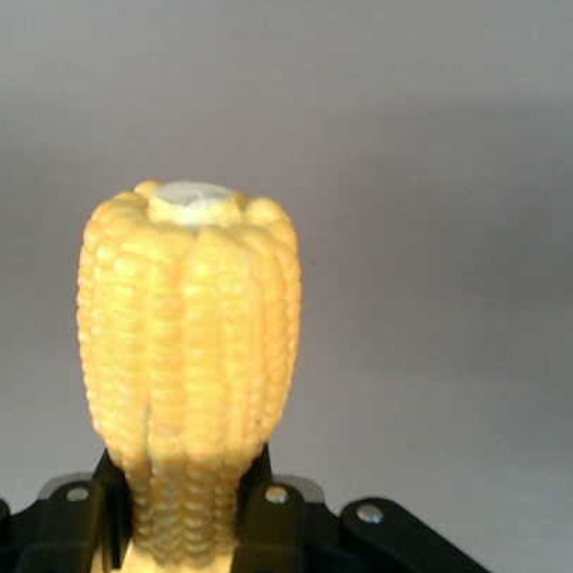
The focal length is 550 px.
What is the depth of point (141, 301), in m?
0.12
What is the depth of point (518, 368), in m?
0.42
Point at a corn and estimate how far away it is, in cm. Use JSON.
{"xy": [190, 295], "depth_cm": 12.1}
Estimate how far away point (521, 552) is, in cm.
50.2
